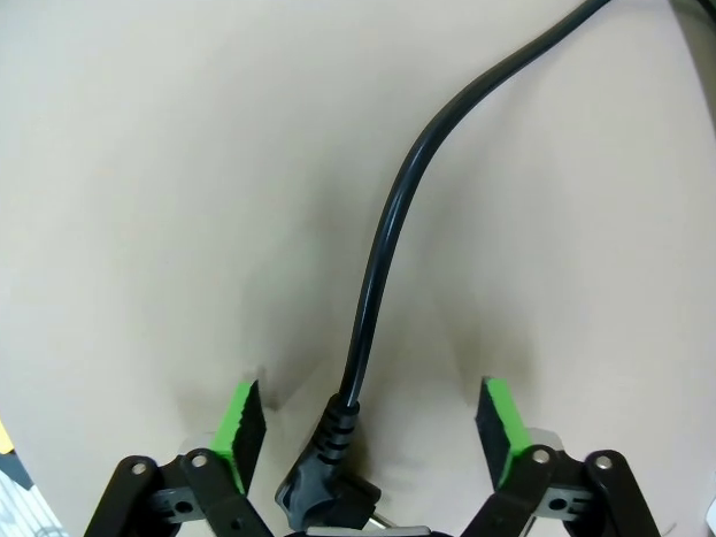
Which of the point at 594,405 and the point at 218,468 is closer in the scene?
the point at 218,468

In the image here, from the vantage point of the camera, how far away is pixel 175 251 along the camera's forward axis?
146 millimetres

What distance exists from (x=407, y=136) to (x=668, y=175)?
11.9cm

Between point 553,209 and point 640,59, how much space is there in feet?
0.283

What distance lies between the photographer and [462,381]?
155 mm

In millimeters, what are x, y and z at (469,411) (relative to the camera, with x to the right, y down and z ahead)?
(45, 57, 157)

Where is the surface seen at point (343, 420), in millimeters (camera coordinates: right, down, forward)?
(-5, 50, 132)

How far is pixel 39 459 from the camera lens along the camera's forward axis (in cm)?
16.0

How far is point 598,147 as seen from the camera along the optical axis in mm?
143

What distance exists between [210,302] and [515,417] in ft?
0.369

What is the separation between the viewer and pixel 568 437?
0.527 feet

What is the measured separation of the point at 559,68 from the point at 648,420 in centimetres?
16.8

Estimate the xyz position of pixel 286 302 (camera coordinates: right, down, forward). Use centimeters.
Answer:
(-2.6, 1.2, 15.0)

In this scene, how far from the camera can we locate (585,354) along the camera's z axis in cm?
15.5

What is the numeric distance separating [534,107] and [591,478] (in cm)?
12.7

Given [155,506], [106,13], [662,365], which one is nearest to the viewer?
[155,506]

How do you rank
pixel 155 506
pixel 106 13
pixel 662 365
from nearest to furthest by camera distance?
pixel 155 506 → pixel 106 13 → pixel 662 365

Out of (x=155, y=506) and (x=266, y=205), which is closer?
(x=155, y=506)

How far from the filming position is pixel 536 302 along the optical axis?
0.151m

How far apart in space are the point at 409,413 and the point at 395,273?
56 mm

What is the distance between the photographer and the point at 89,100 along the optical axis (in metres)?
0.137

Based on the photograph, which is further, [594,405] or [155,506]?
[594,405]

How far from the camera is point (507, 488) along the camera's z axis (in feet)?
0.267
